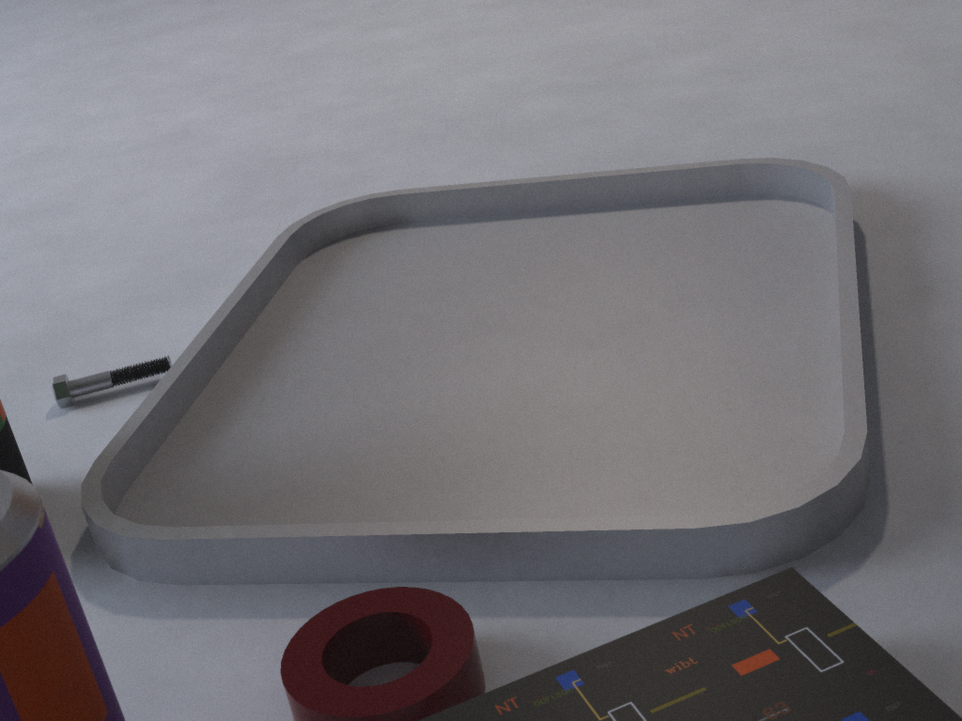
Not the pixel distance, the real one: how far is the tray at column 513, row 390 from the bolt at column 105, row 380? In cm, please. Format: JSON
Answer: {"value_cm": 18.8}
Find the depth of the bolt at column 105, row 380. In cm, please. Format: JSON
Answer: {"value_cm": 60.4}
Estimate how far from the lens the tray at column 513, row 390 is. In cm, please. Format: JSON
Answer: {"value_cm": 54.2}
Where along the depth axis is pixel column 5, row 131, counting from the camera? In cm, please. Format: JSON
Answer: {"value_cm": 105.1}
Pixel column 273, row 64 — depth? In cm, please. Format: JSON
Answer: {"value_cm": 109.3}
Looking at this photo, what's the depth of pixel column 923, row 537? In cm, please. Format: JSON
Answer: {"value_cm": 42.1}
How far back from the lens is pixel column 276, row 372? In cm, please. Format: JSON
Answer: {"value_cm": 59.3}
